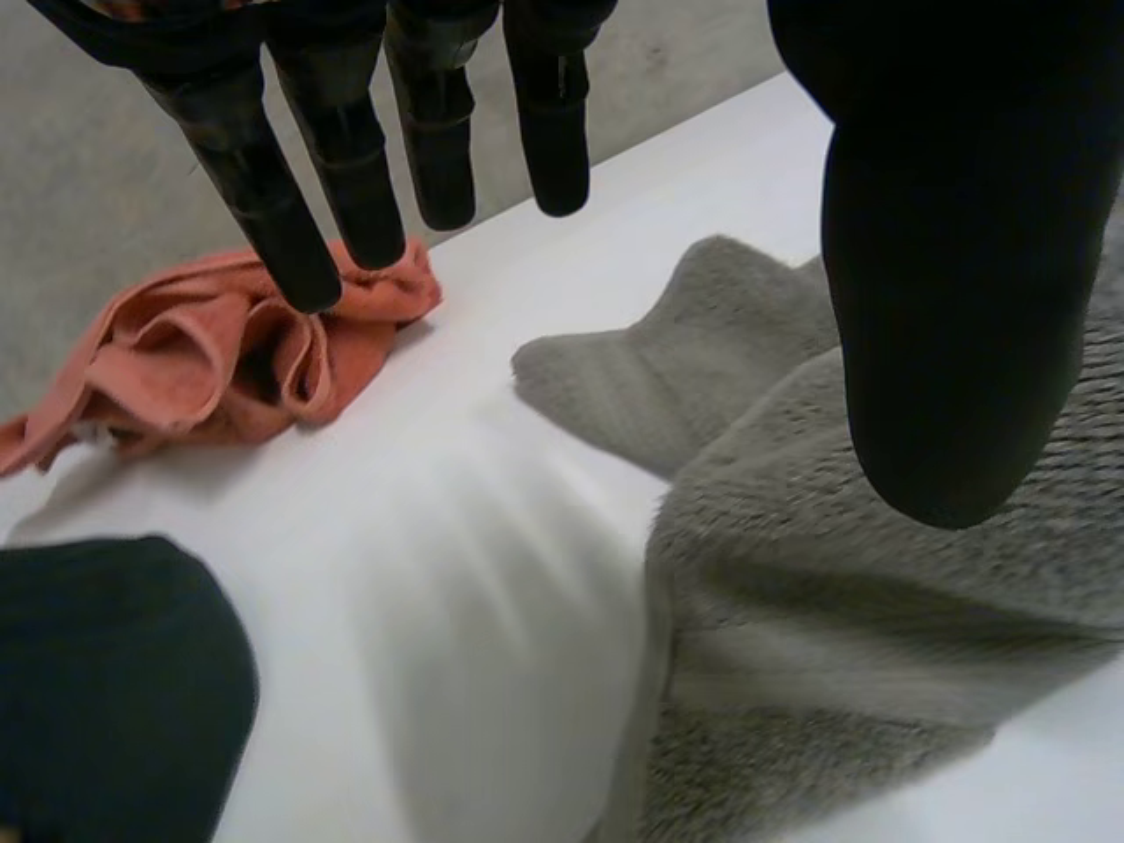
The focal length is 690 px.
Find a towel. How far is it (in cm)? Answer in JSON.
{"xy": [197, 359], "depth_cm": 39.1}
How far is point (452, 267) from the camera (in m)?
0.590
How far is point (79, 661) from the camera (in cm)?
22.9
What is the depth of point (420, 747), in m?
0.212
